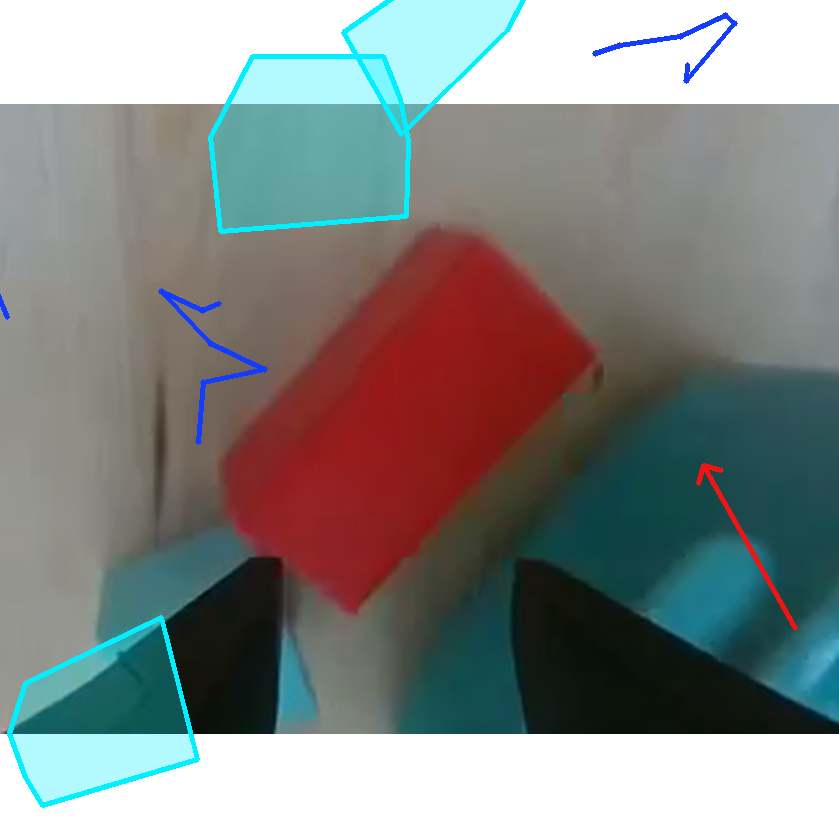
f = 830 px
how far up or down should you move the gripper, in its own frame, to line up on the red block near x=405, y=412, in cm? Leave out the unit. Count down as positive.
-1.4
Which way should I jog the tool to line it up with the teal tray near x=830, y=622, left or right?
right
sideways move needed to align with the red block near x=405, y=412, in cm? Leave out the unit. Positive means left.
-0.3
